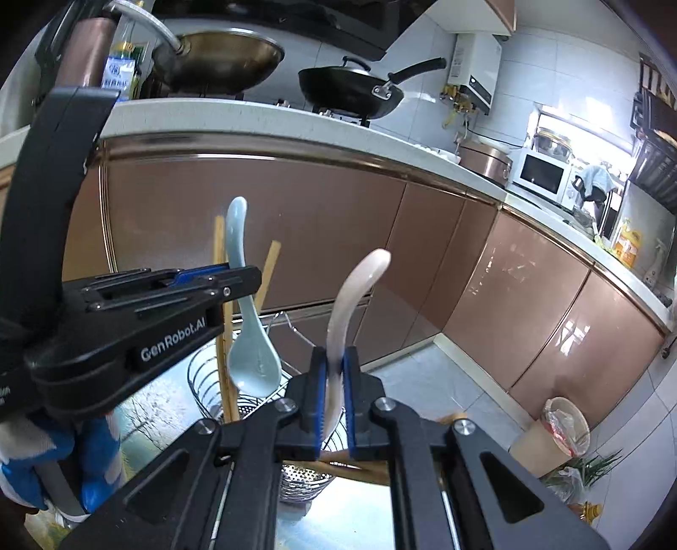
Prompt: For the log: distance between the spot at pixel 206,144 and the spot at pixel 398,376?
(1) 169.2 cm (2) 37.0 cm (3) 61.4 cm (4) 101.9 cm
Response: (4) 101.9 cm

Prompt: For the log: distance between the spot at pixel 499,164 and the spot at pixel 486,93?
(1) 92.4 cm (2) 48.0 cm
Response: (2) 48.0 cm

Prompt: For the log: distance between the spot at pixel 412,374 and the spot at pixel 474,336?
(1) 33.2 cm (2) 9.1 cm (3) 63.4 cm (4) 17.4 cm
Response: (1) 33.2 cm

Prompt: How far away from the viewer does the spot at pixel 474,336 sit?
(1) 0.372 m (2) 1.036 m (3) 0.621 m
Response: (2) 1.036 m

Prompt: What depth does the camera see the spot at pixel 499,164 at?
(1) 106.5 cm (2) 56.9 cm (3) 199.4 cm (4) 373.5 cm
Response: (1) 106.5 cm

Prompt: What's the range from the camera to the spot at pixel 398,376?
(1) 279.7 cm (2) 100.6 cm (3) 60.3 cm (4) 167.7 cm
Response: (2) 100.6 cm

